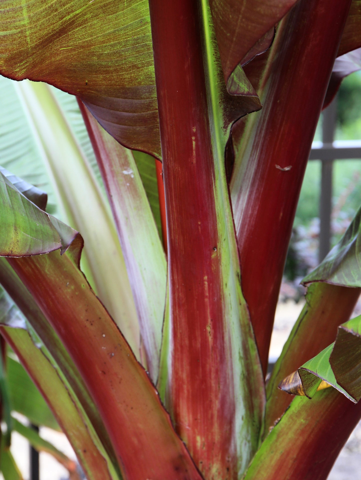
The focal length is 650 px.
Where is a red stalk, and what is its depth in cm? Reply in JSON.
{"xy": [162, 201], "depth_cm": 107.4}
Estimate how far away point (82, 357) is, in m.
0.914
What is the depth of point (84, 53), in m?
0.828
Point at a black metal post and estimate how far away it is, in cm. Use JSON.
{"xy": [327, 183], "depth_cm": 187.8}
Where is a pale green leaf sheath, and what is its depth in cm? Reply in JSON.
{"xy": [84, 206], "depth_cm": 115.2}
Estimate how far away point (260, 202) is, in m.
0.953
